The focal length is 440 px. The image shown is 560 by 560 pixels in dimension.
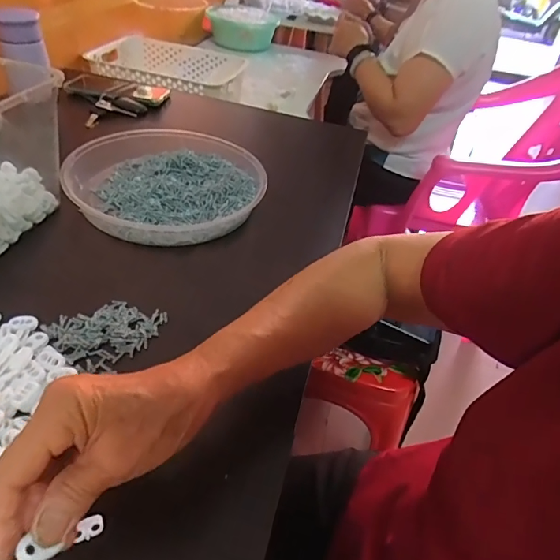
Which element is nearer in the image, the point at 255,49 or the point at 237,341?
the point at 237,341

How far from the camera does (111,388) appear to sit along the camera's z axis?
229 millimetres

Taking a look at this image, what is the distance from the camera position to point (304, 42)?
1743 millimetres

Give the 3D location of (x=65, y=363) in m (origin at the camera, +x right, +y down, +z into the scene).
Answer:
(-0.169, 0.065, 0.349)

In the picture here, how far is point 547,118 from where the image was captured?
1385mm

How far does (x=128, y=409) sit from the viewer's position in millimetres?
224

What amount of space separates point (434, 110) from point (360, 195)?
277 mm

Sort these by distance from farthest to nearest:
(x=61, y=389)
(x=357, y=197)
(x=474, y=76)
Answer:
(x=357, y=197)
(x=474, y=76)
(x=61, y=389)

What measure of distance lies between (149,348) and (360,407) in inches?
19.93

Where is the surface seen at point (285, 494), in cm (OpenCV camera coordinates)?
(0.7, 23.7, 49.0)

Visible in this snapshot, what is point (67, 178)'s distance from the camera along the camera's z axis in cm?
48.9

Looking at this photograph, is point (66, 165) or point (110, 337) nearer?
point (110, 337)

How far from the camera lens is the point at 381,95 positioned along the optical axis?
113.6 cm

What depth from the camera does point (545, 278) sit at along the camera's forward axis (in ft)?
0.787

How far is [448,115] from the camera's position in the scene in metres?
1.100

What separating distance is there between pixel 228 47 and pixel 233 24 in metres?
0.130

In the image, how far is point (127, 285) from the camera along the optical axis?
443 millimetres

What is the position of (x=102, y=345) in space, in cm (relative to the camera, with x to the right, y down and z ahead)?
(-14.8, 5.4, 37.2)

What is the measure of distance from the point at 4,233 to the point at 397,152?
3.166 feet

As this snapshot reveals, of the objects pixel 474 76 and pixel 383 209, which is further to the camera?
pixel 383 209

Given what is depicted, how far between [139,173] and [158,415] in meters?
0.419

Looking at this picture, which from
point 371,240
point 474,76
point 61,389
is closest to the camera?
point 61,389

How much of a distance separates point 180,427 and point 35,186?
0.387m
